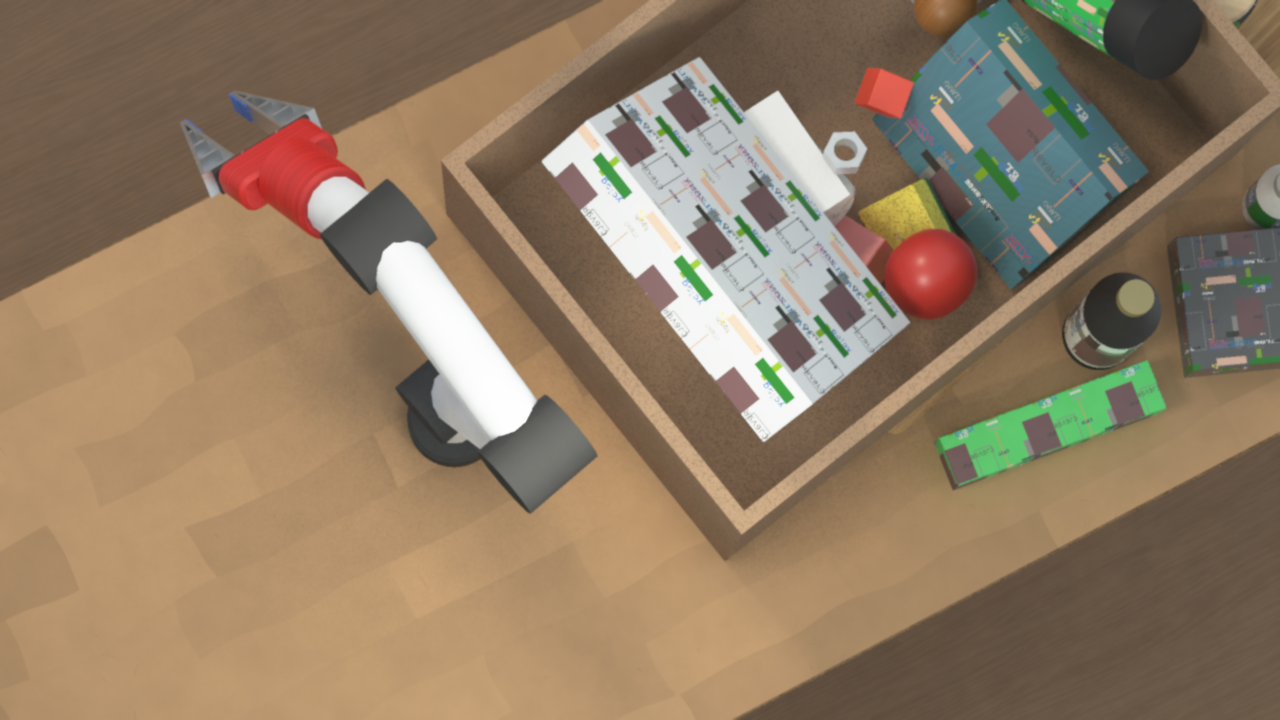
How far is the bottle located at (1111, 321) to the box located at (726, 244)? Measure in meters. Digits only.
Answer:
0.37
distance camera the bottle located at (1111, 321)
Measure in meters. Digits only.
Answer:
2.83
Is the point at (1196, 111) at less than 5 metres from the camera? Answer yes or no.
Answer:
yes
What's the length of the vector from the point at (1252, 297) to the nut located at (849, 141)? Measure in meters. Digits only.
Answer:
0.41
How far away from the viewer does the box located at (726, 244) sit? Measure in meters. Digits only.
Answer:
2.69
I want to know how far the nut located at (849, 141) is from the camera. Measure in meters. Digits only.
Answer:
2.83
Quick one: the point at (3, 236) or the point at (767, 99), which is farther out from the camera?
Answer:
point at (3, 236)
